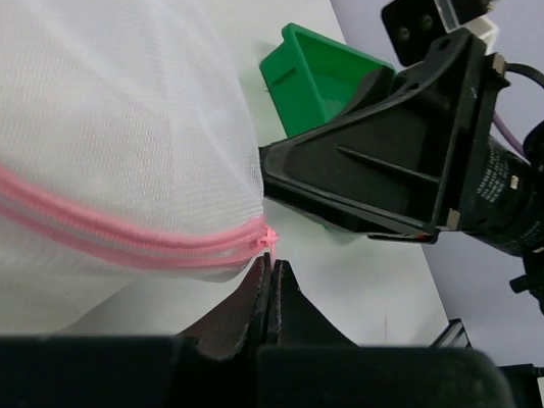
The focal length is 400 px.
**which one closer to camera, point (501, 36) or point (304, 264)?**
Comparing point (501, 36) and point (304, 264), the smaller distance from the camera belongs to point (304, 264).

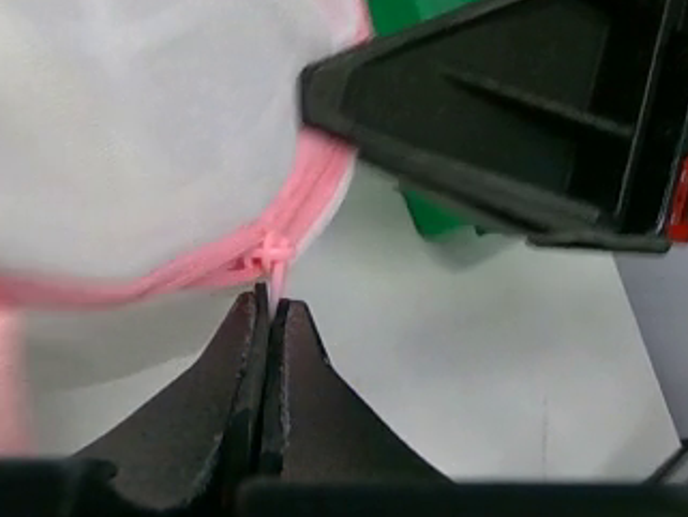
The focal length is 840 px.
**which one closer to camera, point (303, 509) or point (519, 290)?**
Comparing point (303, 509) and point (519, 290), the smaller distance from the camera belongs to point (303, 509).

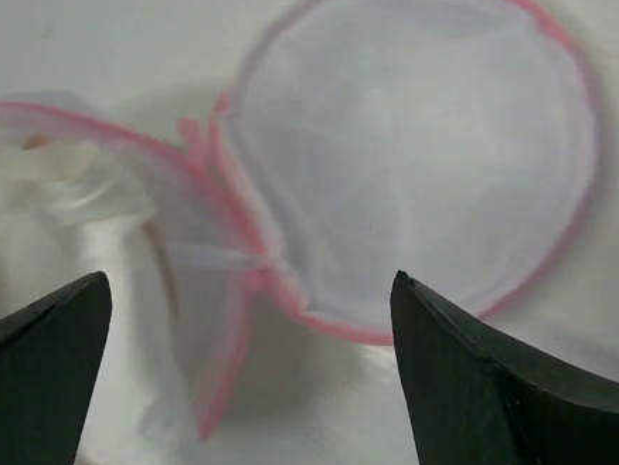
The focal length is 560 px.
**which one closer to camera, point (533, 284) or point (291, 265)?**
Comparing point (533, 284) and point (291, 265), the smaller distance from the camera belongs to point (533, 284).

